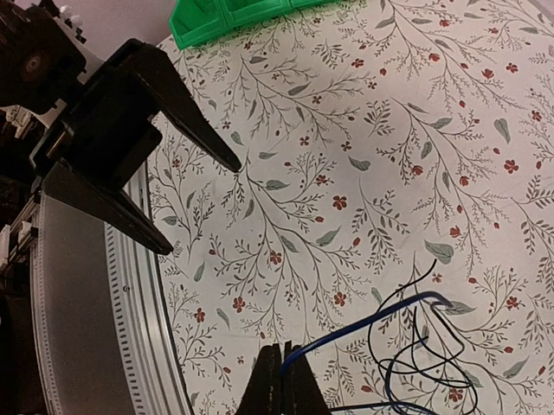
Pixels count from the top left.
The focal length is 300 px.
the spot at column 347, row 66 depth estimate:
0.365 metres.
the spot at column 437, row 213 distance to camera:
0.273 metres.
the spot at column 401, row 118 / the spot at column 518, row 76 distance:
0.176 metres.
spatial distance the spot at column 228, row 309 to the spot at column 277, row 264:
0.085 metres.
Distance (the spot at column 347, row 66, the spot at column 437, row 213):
0.230 metres.
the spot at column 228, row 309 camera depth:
0.344 metres.
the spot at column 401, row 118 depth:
0.315 metres.
